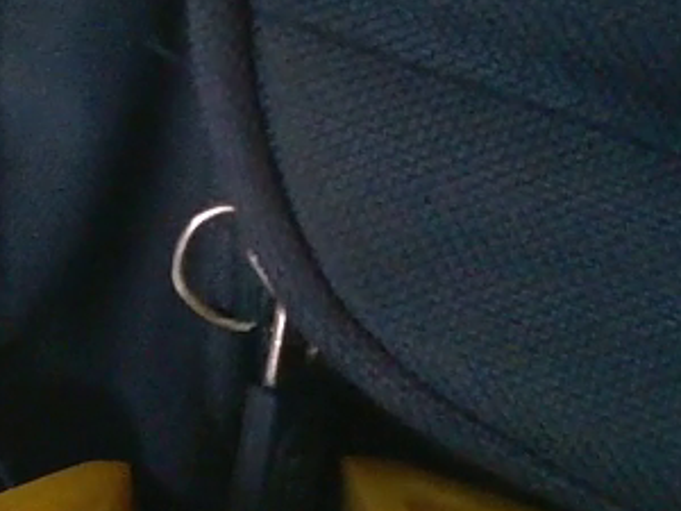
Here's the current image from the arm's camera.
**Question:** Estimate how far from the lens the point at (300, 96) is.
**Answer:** about 0.072 metres

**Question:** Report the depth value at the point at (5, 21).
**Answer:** about 0.093 metres

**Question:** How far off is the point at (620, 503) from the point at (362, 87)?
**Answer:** about 0.037 metres

